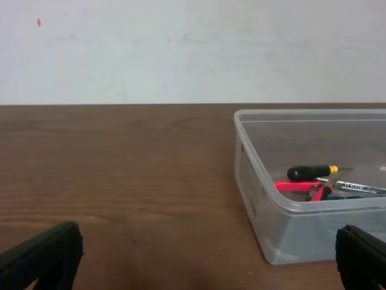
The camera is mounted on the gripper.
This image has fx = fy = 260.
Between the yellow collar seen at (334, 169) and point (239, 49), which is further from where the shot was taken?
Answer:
Point (239, 49)
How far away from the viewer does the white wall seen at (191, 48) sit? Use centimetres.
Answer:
54.7 centimetres
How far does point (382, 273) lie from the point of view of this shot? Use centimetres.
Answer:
6.7 centimetres
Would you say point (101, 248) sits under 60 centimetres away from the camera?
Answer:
Yes
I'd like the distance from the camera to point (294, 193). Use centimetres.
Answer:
36.0 centimetres
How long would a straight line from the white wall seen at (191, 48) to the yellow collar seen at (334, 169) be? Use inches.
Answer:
14.2 inches
